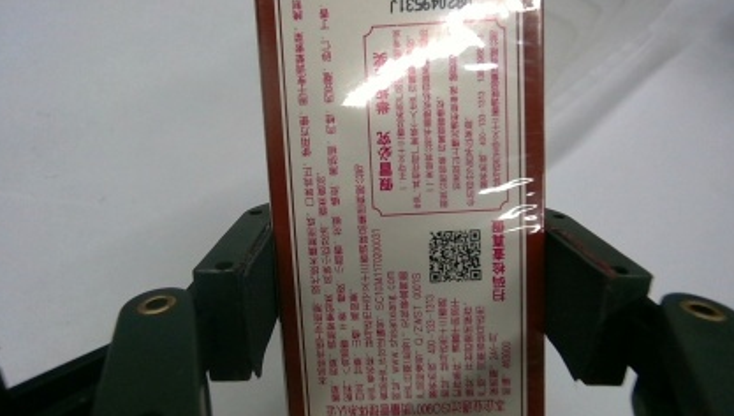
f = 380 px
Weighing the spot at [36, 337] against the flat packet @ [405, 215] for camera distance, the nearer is the flat packet @ [405, 215].
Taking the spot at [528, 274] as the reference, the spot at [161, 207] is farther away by 12 centimeters.
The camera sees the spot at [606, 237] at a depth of 20 centimeters.
